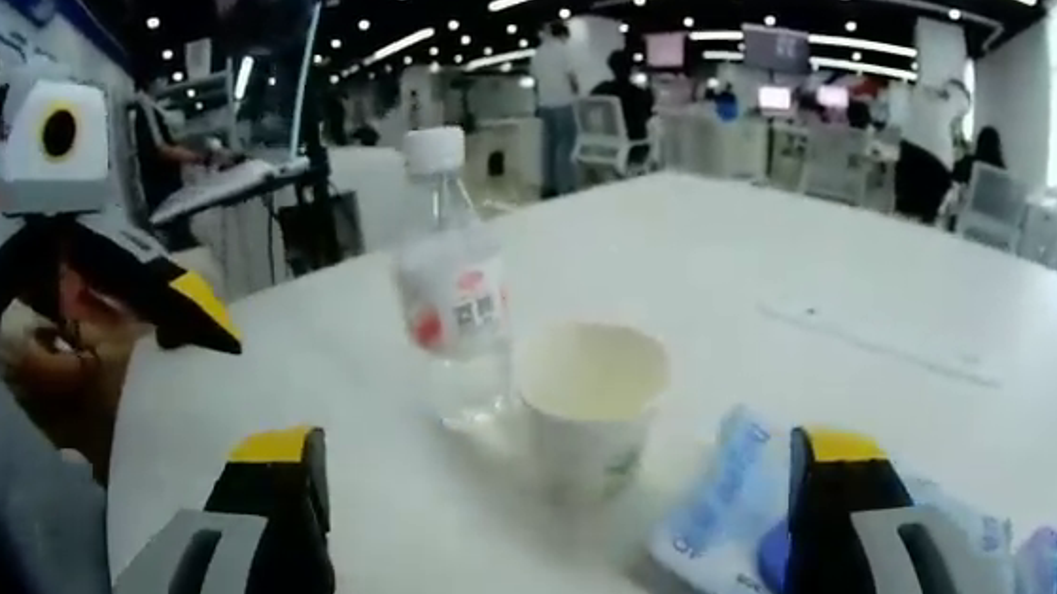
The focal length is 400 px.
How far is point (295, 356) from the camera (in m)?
0.30
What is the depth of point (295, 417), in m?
0.23
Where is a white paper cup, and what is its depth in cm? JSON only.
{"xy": [590, 379], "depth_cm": 18.3}
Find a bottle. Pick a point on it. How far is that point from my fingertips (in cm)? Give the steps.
Where the fingertips would meet: pixel (588, 422), depth ≈ 12.8 cm
Bottle: pixel (447, 271), depth ≈ 19.2 cm
Forward = object depth - fingertip depth = 19.2 - 12.8 = 6.4 cm
Right of the fingertips ≈ -6.4 cm
Down from the fingertips ≈ -4.9 cm
Total distance = sqrt(forward^2 + right^2 + down^2) = sqrt(6.4^2 + (-6.4)^2 + (-4.9)^2) = 10.3 cm
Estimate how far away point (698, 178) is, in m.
0.98
